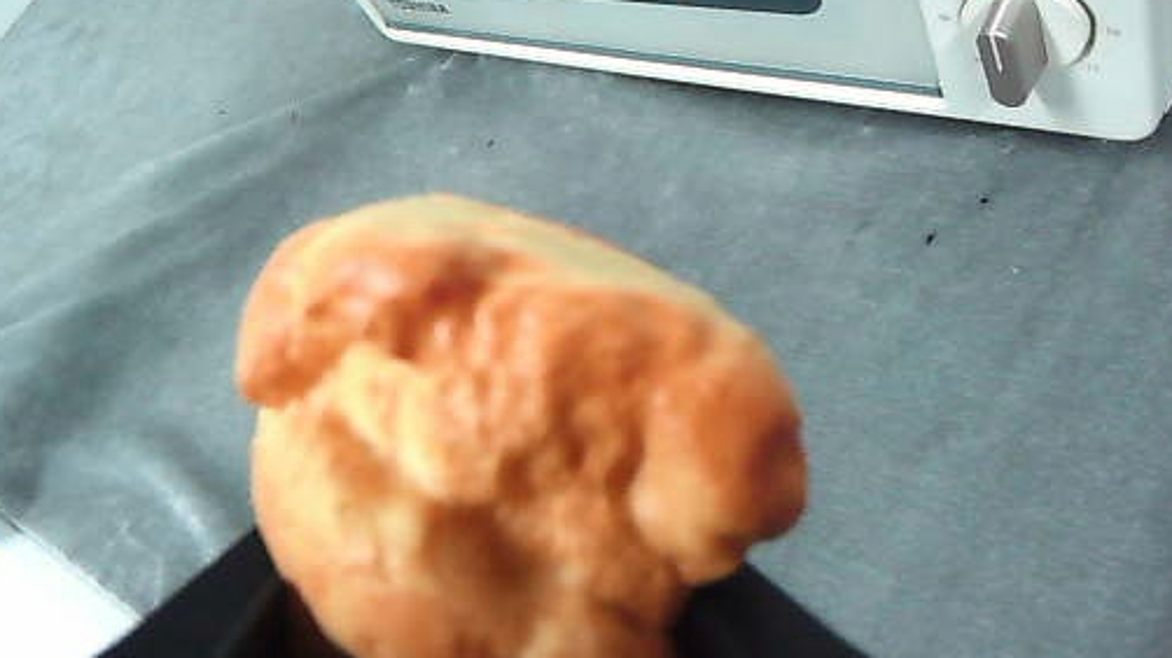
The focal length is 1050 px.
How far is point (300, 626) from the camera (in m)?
0.10
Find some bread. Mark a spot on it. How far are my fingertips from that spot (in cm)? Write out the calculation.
Where the fingertips would meet: pixel (480, 515), depth ~ 12.3 cm
Bread: pixel (512, 486), depth ~ 8.1 cm
Ahead = object depth - fingertip depth = 8.1 - 12.3 = -4.2 cm
Right of the fingertips ~ 0.2 cm
Down from the fingertips ~ -1.2 cm
Total distance = sqrt(ahead**2 + right**2 + down**2) = sqrt((-4.2)**2 + 0.2**2 + (-1.2)**2) = 4.4 cm
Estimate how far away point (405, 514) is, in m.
0.08
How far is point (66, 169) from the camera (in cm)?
69.9
